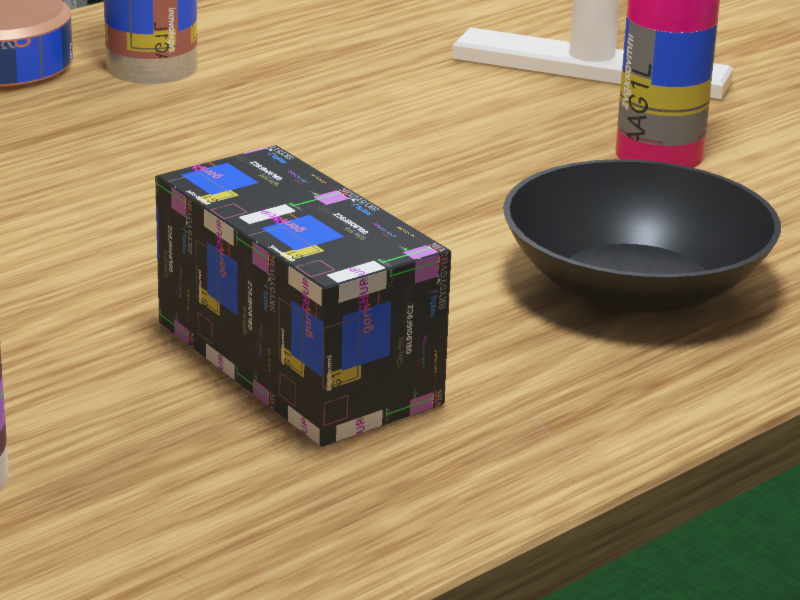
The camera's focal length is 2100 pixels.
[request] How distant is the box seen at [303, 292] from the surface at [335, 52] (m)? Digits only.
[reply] 0.441
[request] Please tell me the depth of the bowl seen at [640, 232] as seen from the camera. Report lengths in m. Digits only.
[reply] 1.014
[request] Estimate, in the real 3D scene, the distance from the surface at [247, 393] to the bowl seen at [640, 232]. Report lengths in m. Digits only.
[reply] 0.235
